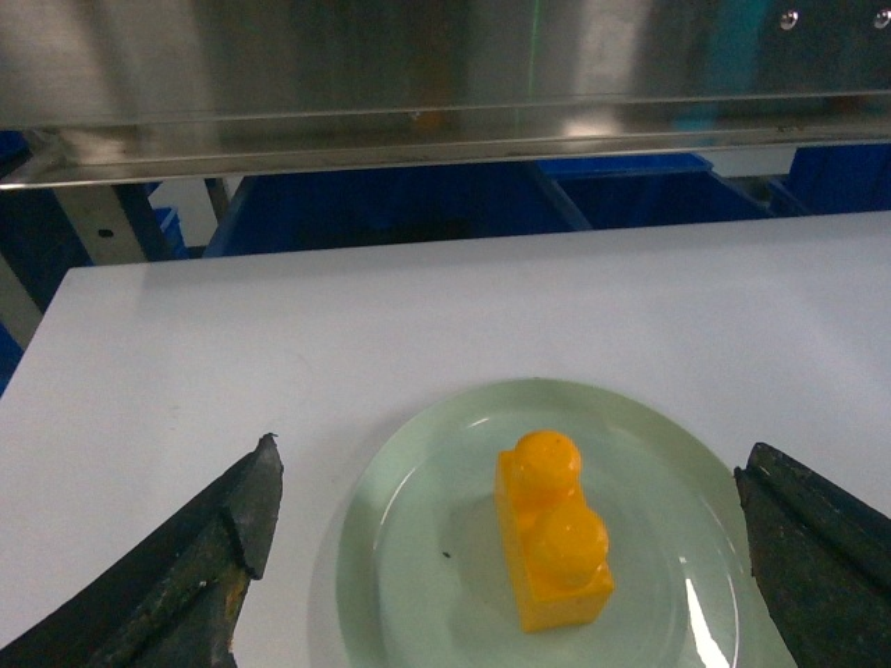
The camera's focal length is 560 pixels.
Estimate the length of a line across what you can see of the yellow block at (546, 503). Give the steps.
Physical span ≈ 7.5 cm
Opposite edges: (530, 433), (574, 624)
Apparent span = √((574 - 530)² + (624 - 433)²) = 196 px
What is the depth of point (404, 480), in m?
0.261
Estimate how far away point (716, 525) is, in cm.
25.0
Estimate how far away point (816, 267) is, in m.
0.406
